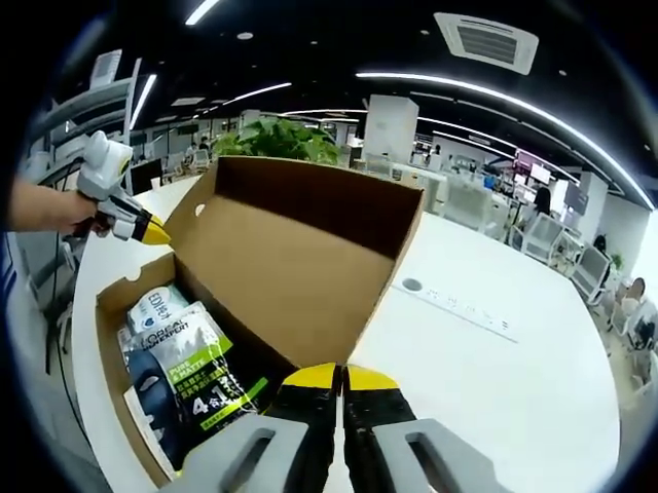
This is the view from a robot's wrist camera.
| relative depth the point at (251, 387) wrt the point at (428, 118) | -459 centimetres |
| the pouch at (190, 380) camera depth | 13 centimetres |
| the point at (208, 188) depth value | 28 centimetres |
